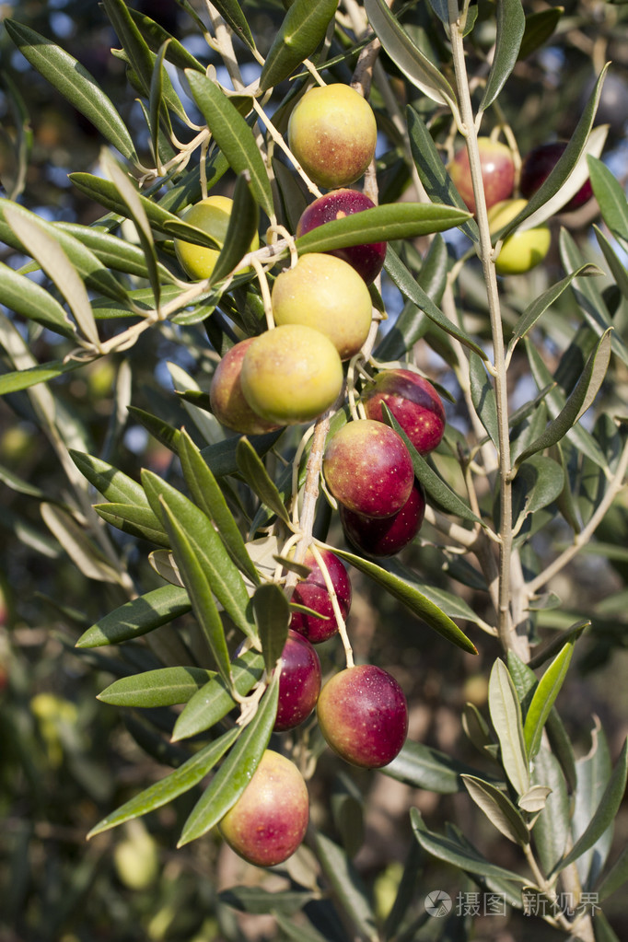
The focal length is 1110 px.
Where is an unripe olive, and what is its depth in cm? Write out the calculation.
Position in the image: (332, 134)
Edge pixels: (329, 85), (337, 186)
Apparent span = sqrt((337 - 329)^2 + (186 - 85)^2) = 101 px
Physical span ≈ 2.2 cm
Distance from the camera = focal length * physical span / apparent span = 1110 * 2.2 / 101 = 24.2 cm
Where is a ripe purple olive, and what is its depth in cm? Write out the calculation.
Position in the image: (268, 813)
Edge pixels: (251, 863), (287, 760)
Apparent span = sqrt((287 - 251)^2 + (863 - 760)^2) = 109 px
Physical span ≈ 2.2 cm
Distance from the camera = focal length * physical span / apparent span = 1110 * 2.2 / 109 = 22.4 cm
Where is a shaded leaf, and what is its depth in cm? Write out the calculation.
Position in the image: (136, 617)
Edge pixels: (76, 645), (186, 595)
Apparent span = sqrt((186 - 76)^2 + (645 - 595)^2) = 121 px
Physical span ≈ 2.6 cm
Distance from the camera = focal length * physical span / apparent span = 1110 * 2.6 / 121 = 23.9 cm
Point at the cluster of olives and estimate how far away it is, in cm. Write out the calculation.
Position in the image: (351, 458)
Edge pixels: (284, 859), (323, 90)
Apparent span = sqrt((323 - 284)^2 + (859 - 90)^2) = 770 px
Physical span ≈ 15.9 cm
Distance from the camera = focal length * physical span / apparent span = 1110 * 15.9 / 770 = 22.9 cm
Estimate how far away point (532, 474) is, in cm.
29.7
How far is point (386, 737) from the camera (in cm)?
23.0
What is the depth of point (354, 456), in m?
0.230
